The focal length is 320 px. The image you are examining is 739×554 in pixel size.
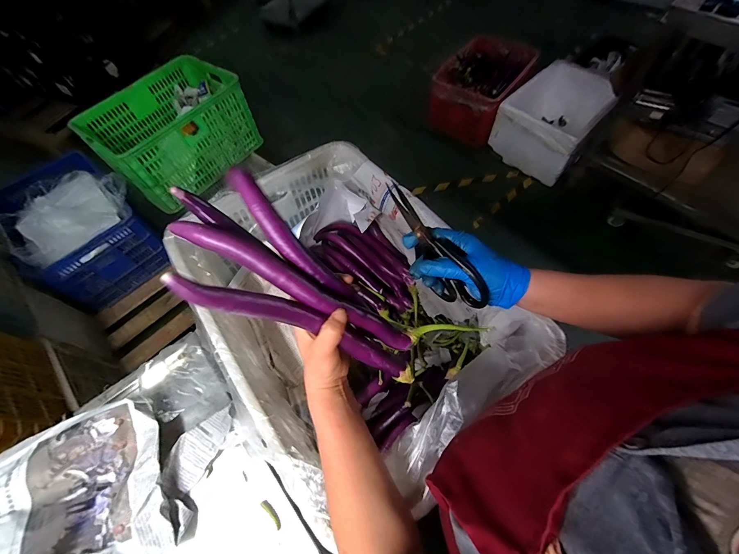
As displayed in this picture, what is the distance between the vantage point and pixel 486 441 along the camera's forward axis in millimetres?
275

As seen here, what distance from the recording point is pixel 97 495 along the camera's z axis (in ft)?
1.469

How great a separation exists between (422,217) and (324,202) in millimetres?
310

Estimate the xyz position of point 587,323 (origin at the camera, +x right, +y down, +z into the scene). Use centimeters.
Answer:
(25.2, 5.3, 36.6)

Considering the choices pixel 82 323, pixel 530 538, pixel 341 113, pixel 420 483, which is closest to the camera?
pixel 530 538

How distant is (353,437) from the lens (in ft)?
1.126

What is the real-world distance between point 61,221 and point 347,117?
6.200 ft

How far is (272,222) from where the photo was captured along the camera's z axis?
321 millimetres

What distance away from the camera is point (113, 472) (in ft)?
1.531

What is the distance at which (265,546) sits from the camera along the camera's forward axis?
17.19 inches

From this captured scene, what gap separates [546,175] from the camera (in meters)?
1.706

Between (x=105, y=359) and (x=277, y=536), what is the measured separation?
1202mm

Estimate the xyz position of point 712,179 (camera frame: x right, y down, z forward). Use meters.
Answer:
(1.414, -0.402, 1.307)

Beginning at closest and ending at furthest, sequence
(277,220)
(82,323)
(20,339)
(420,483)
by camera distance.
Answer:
(277,220) → (420,483) → (20,339) → (82,323)

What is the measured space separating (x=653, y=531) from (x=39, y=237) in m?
1.763

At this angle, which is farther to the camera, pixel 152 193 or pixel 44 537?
pixel 152 193

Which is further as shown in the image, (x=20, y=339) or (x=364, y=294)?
(x=20, y=339)

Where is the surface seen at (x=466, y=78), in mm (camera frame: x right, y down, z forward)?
(550, -1120, 1796)

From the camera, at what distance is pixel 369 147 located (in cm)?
254.5

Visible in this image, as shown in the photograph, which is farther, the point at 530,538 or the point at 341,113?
the point at 341,113

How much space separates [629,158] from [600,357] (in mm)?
1542

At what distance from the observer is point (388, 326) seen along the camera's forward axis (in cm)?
37.9

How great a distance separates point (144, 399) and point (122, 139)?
57.08 inches
